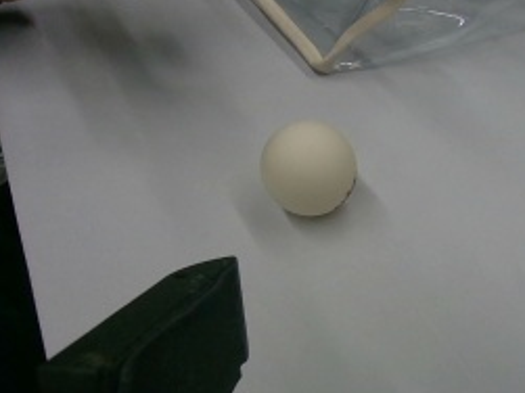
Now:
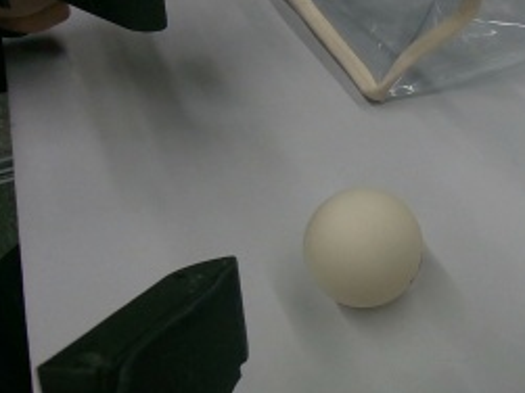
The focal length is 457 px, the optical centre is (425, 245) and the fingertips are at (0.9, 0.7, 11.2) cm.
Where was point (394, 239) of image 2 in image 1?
[333, 159]
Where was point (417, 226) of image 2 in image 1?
[352, 153]
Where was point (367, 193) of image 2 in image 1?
[312, 124]
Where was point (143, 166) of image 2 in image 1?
[116, 118]
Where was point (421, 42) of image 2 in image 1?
[359, 24]
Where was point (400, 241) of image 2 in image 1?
[338, 161]
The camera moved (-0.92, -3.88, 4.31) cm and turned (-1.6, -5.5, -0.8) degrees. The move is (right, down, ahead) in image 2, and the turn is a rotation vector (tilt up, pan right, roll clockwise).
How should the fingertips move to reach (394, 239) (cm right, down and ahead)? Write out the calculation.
Same point in image 1: (333, 159)
Lens distortion: small
Without the rotation = (333, 159) rotated by (1.6, 5.5, 0.8) degrees = (379, 146)
Shift in y = 146 - 239 = -93 px
Pixels from centre = 146 - 245 = -99 px
Depth = (focal length * move down - pixels from centre * move ahead) / shift = (457 * (-3.88) - (-99) * 4.31) / (-93) = (-1773.16 - (-426.69)) / (-93) = -1346.47 / (-93) = 14.5 cm
Right of the camera = (x - centre x) * depth / focal length = (394 - 425) * 14.5 / 457 = -1.0 cm
Down from the camera = (y - centre y) * depth / focal length = (239 - 245) * 14.5 / 457 = -0.2 cm
Offset = (right, down, depth) - fingertips = (-1.0, -0.2, 14.5) - (0.9, 0.7, 11.2) = (-1.9, -0.9, 3.3) cm
Between the fingers? no
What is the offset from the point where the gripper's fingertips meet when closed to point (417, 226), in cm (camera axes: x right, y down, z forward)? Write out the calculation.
Same point in image 1: (352, 153)
Lens distortion: small
Without the rotation = (352, 153) rotated by (1.6, 5.5, 0.8) degrees = (398, 140)
Shift in y = 140 - 226 = -86 px
Pixels from centre = 140 - 245 = -105 px
Depth = (focal length * move down - pixels from centre * move ahead) / shift = (457 * (-3.88) - (-105) * 4.31) / (-86) = (-1773.16 - (-452.55)) / (-86) = -1320.61 / (-86) = 15.4 cm
Right of the camera = (x - centre x) * depth / focal length = (417 - 425) * 15.4 / 457 = -0.3 cm
Down from the camera = (y - centre y) * depth / focal length = (226 - 245) * 15.4 / 457 = -0.6 cm
Offset = (right, down, depth) - fingertips = (-0.3, -0.6, 15.4) - (0.9, 0.7, 11.2) = (-1.2, -1.3, 4.2) cm
Between the fingers? no
